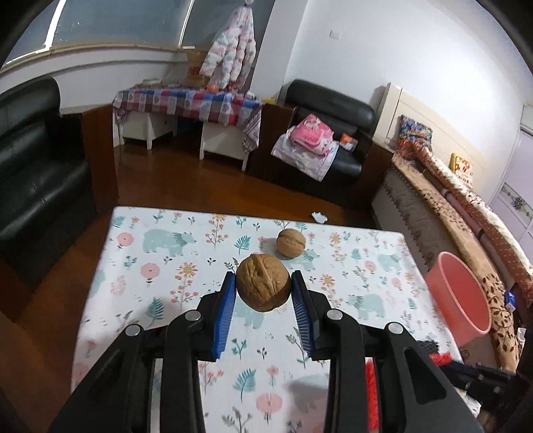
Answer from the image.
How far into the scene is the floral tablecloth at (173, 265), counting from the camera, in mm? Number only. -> 212
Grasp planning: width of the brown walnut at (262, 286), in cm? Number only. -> 3
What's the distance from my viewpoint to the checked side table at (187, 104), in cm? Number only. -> 118
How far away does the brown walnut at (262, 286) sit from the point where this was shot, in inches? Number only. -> 4
